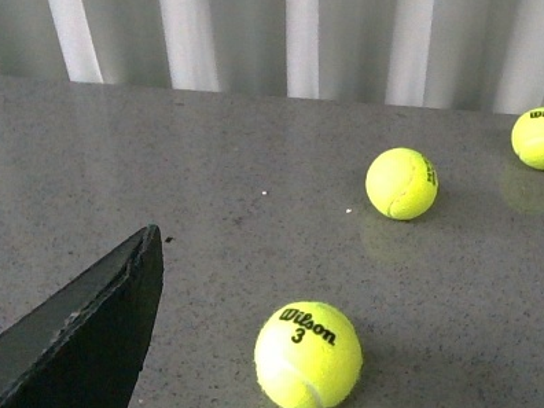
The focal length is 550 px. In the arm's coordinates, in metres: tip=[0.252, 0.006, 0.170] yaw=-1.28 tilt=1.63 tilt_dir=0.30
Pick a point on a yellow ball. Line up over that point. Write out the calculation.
Yellow ball: pixel (307, 356)
Going straight down, the gripper lands: below the picture
Error right in the picture ≈ -0.018 m
Error up in the picture ≈ 0.148 m
Picture right, in the arm's axes = (cos(yaw), sin(yaw)) = (cos(-1.28), sin(-1.28)) = (0.287, -0.958)
Picture up, in the arm's axes = (-sin(yaw), cos(yaw)) = (0.958, 0.287)
Move = error right * picture right + error up * picture up = -0.018 * (0.287, -0.958) + 0.148 * (0.958, 0.287) = (0.137, 0.060) m
Target = tip + move = (0.252, 0.006) + (0.137, 0.060) = (0.389, 0.066) m
Distance to move = sqrt(0.137^2 + 0.060^2) = 0.150 m
Already lined up (within 0.02 m)? 0.150 >= 0.02, so no
